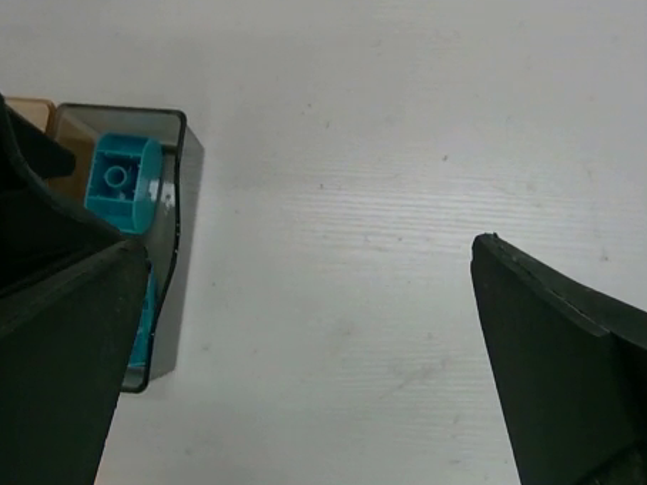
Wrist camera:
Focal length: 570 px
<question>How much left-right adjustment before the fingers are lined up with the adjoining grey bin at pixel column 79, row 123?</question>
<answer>Around 15 centimetres to the left.</answer>
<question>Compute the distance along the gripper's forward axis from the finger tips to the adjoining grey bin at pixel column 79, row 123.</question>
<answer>Roughly 17 centimetres ahead of the tips.</answer>
